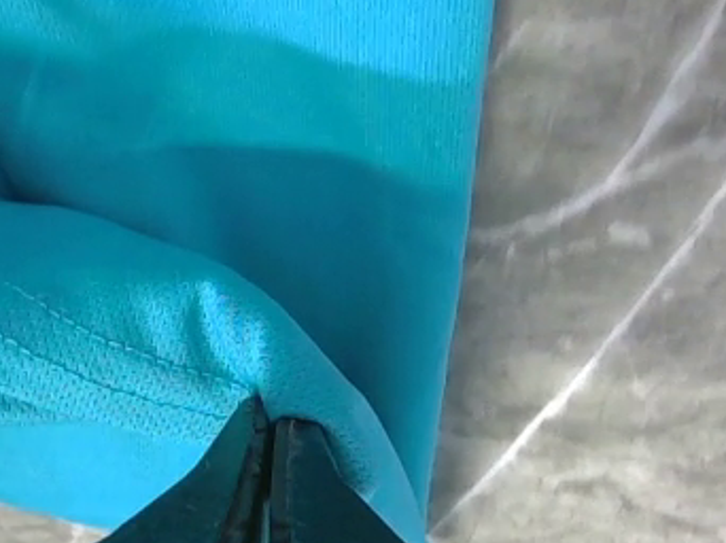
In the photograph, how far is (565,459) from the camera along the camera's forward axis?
0.228 metres

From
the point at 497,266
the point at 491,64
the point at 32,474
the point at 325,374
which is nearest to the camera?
the point at 325,374

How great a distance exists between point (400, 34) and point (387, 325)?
0.211ft

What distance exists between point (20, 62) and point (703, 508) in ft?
0.672

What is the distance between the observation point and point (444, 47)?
0.158 metres

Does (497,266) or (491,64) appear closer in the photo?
(491,64)

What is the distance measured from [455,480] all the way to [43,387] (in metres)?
0.137

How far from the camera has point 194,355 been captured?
0.142 meters

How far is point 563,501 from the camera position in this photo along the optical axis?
9.41 inches

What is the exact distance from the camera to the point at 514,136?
17.4cm

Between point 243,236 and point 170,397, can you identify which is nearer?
point 170,397

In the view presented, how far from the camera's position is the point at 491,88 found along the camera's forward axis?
0.168 m

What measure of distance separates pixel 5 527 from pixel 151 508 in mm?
258

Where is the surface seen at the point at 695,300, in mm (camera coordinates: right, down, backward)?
(73, 6, -190)

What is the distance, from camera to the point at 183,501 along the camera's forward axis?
9.3 centimetres

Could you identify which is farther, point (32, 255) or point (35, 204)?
point (35, 204)

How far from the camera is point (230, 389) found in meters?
0.140

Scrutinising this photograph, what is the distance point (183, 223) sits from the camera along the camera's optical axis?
0.593 feet

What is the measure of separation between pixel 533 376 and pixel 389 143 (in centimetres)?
7.7

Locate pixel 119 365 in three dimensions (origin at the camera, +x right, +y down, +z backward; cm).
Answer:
(-4.2, 1.6, -14.2)

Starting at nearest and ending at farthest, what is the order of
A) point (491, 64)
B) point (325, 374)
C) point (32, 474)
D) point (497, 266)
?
point (325, 374), point (491, 64), point (497, 266), point (32, 474)

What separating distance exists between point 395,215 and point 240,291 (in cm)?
4.6

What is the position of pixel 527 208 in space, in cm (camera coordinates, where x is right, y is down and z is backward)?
(3.5, -1.3, -18.4)
